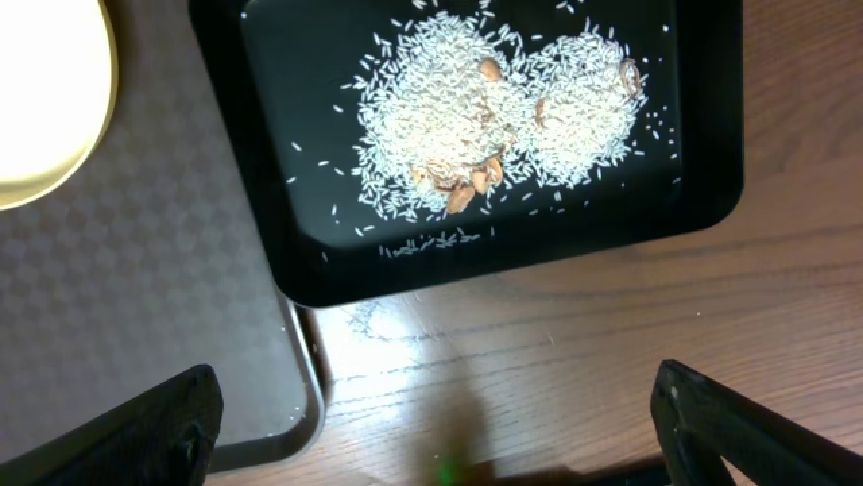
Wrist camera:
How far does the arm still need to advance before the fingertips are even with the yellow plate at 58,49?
~7.5 inches
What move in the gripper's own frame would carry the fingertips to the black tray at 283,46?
left by 3.3 inches; up by 2.7 inches; forward by 8.0 inches
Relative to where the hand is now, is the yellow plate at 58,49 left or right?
left
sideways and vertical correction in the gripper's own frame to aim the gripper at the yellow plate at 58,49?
left by 8.2 inches; up by 2.7 inches
